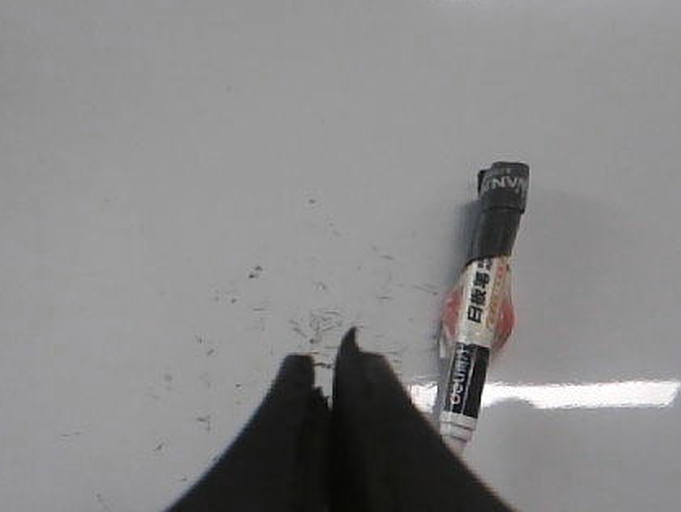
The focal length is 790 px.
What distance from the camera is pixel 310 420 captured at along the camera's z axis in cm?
9.2

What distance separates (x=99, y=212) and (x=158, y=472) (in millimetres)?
118

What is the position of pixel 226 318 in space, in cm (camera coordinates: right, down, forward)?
(-5.0, 2.7, 34.8)

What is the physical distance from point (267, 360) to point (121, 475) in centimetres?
7.5

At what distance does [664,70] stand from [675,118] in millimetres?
24

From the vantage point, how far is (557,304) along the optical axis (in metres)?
0.34

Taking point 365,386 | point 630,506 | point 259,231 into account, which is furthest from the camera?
point 259,231

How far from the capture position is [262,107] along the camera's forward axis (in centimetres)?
37.1

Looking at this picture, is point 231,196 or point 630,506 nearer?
point 630,506

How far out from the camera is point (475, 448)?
0.33m

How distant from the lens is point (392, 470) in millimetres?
81

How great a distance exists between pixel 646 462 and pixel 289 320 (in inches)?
6.20

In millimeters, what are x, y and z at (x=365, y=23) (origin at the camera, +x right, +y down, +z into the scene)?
(12, -112, 380)

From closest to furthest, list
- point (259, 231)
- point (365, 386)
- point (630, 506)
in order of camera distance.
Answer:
point (365, 386)
point (630, 506)
point (259, 231)

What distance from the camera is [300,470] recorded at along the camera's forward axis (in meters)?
0.08

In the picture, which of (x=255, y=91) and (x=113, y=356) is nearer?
(x=113, y=356)

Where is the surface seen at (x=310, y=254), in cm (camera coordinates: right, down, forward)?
(-1.3, -0.1, 35.4)

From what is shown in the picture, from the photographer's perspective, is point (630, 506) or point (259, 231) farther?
point (259, 231)

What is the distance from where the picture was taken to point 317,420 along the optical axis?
0.306 feet

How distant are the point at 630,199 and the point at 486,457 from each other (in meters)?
0.13

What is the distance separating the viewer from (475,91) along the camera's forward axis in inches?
14.55

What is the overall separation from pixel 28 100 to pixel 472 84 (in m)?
0.21

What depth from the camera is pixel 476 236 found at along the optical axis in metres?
0.33
